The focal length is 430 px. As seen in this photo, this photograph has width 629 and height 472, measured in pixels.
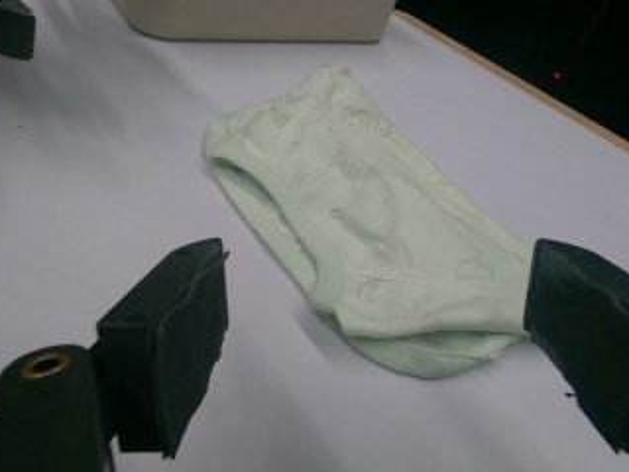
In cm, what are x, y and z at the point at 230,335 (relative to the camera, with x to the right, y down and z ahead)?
(-3.0, 3.6, 15.7)

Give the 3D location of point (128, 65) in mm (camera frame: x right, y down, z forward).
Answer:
(-123, -113, 290)

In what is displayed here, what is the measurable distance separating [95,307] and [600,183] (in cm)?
33.7

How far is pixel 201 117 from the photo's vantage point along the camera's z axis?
0.261m

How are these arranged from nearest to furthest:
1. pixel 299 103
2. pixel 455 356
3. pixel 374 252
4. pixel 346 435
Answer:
pixel 346 435 < pixel 455 356 < pixel 374 252 < pixel 299 103

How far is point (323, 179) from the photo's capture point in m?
0.225

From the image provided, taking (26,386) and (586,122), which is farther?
(586,122)

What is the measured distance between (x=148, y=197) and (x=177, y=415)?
149mm

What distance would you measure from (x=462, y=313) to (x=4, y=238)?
0.179 m

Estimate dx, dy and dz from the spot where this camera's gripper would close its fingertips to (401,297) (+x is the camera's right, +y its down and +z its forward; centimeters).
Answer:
(2.0, 1.8, 5.9)

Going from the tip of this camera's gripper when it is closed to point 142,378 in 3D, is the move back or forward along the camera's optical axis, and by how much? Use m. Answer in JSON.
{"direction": "back", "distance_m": 0.047}

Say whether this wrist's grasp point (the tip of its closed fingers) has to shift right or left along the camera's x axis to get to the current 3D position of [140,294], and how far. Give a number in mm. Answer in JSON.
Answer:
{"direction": "left", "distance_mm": 44}

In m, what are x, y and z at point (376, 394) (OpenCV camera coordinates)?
(0.022, 0.056, 0.149)

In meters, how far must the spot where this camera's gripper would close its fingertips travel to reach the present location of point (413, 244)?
0.085

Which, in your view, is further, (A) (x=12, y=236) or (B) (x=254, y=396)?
(A) (x=12, y=236)

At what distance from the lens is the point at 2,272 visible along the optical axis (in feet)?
0.520

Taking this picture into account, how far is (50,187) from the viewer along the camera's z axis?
0.194m

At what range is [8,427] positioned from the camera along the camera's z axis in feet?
0.169

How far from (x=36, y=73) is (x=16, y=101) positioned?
0.112 ft

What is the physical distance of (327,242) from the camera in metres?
0.197

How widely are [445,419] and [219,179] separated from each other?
15.1cm

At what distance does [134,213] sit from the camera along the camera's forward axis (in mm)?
193

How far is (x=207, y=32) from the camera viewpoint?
0.338 metres

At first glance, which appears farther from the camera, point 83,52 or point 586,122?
point 586,122

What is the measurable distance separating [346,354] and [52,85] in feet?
0.753

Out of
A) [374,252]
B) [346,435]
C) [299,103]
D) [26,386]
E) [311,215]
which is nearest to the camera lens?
[26,386]

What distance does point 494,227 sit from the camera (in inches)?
9.03
